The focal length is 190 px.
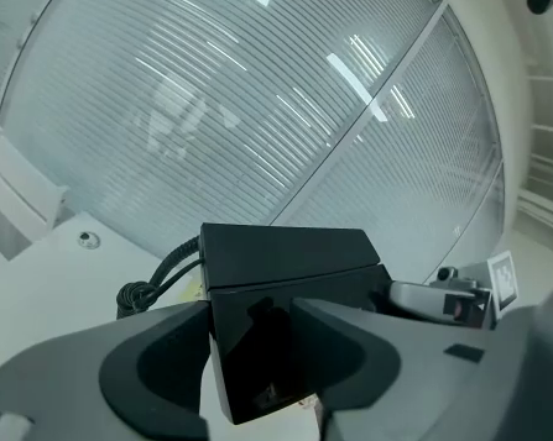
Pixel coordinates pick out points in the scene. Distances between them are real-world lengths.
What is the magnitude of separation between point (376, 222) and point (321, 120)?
0.462m

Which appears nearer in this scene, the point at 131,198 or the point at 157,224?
the point at 131,198

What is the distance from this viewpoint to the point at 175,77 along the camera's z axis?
363 millimetres

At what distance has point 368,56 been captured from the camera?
456mm

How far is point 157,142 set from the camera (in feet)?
1.383

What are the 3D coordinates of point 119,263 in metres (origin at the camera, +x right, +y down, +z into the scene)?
(-0.421, 0.125, 0.395)

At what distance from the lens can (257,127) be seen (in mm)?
485

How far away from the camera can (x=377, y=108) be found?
1.729 ft

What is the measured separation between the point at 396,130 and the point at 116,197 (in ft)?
3.136

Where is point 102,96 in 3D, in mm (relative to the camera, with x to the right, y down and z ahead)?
(-464, -342, 314)

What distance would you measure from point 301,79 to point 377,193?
0.477 metres

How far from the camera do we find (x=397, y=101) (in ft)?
1.767

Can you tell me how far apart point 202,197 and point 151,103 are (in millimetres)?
305

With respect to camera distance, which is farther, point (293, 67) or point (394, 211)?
point (394, 211)

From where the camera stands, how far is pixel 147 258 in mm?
492

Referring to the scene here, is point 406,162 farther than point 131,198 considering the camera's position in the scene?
Yes

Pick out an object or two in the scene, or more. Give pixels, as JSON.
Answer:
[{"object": "desk telephone", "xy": [282, 261]}]

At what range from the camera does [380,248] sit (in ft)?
2.634
